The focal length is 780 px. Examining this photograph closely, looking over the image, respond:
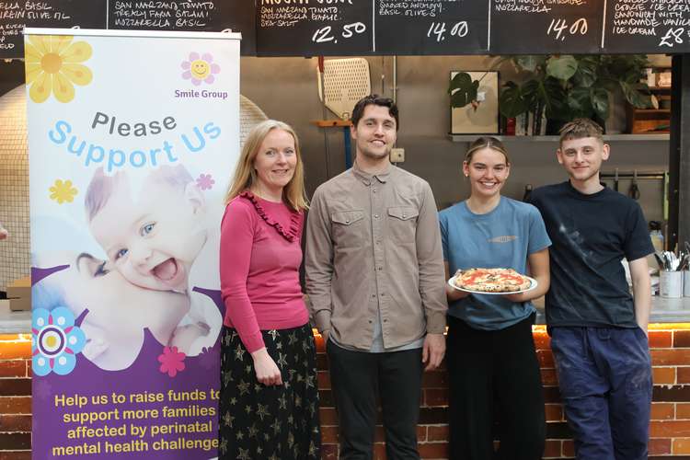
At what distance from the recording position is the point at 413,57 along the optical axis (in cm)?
597

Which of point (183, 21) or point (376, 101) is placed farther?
point (183, 21)

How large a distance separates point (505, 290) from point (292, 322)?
736 mm

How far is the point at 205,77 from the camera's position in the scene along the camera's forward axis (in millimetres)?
2945

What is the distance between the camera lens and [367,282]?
9.16 ft

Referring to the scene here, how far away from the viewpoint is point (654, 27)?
12.5 ft

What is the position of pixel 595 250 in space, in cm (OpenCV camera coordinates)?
(95, 8, 298)

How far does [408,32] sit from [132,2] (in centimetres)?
132

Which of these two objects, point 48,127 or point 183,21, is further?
point 183,21

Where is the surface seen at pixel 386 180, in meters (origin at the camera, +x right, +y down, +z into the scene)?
(0.15, -0.18, 2.84)

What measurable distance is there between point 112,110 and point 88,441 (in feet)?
4.10

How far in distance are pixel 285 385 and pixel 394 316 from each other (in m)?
0.47

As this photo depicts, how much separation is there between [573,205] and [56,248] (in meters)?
1.95

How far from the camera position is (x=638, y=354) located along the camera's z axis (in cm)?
298

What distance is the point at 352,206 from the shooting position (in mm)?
2809

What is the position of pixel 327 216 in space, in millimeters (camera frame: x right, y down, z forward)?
(-65, -48, 2834)

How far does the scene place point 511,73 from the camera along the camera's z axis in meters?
5.87

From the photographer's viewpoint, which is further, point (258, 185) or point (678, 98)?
point (678, 98)

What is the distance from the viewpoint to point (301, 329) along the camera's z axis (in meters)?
2.67

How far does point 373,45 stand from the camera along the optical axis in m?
3.79

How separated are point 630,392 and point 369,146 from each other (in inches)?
53.8
